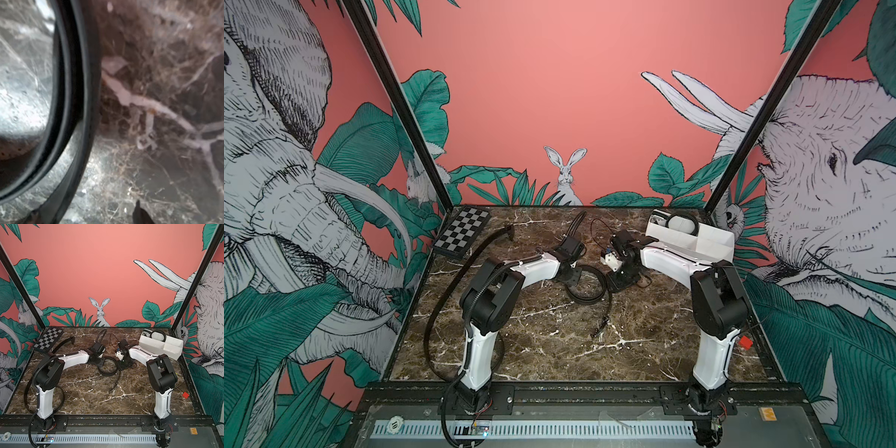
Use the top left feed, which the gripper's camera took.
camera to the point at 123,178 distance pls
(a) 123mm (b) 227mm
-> a
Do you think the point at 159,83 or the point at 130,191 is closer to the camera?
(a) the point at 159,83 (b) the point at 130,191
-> a
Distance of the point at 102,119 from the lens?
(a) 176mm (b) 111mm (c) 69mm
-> b
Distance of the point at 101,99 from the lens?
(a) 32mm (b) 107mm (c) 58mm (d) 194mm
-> b
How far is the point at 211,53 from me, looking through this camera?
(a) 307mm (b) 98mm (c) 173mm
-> b
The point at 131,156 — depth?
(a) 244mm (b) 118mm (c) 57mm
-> b
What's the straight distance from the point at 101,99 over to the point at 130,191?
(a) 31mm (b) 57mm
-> b
